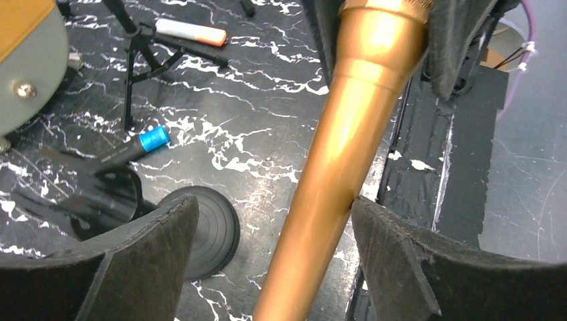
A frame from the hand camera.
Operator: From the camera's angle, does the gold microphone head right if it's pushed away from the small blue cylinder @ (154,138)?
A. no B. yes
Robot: B. yes
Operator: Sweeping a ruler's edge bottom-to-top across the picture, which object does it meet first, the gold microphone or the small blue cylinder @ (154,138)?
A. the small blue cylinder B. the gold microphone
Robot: A. the small blue cylinder
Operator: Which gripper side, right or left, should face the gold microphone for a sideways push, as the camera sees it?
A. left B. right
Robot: B. right
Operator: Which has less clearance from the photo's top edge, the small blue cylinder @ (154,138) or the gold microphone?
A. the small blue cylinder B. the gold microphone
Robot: B. the gold microphone
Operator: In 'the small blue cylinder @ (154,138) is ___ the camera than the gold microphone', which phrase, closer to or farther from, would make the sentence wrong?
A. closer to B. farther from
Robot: A. closer to
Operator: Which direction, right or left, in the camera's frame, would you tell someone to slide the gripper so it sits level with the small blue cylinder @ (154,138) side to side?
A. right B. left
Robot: B. left
